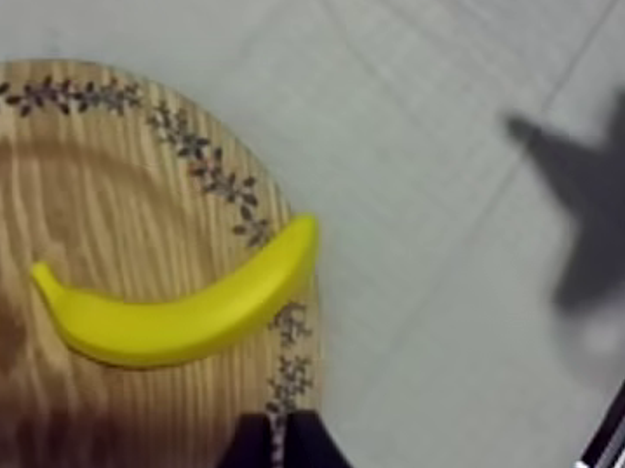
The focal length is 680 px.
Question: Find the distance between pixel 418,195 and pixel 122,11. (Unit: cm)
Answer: That's roughly 21.8 cm.

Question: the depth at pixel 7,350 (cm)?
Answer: Looks like 33.8 cm.

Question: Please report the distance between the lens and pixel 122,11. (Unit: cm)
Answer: Looks like 39.8 cm.

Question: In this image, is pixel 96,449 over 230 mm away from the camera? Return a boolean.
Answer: true

